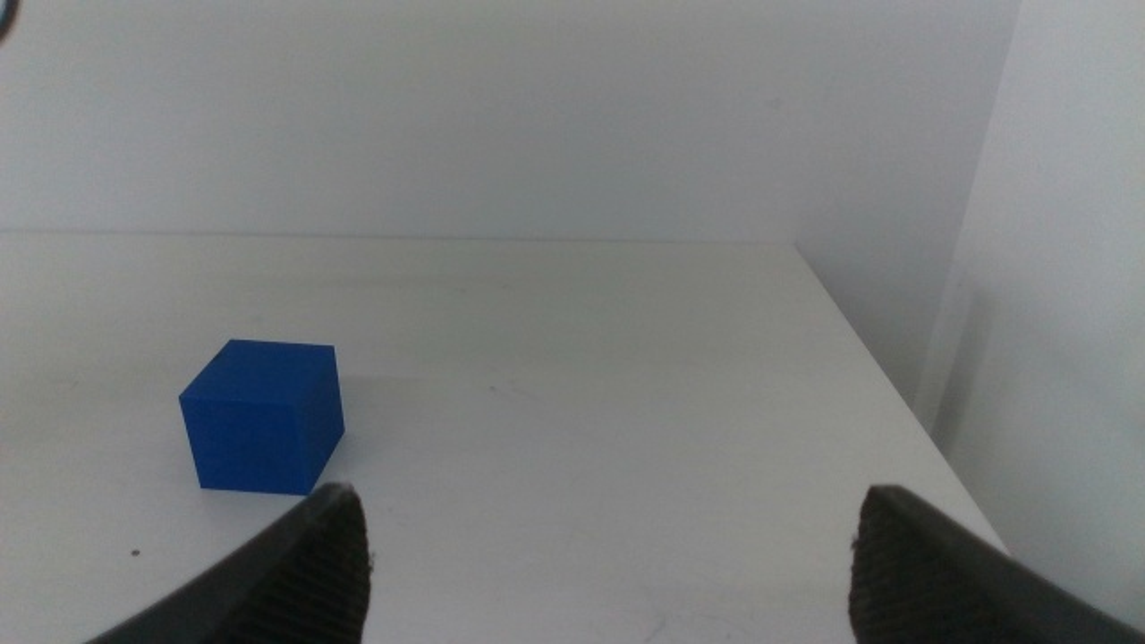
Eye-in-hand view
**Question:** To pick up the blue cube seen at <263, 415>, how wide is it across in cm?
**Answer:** 7.4 centimeters

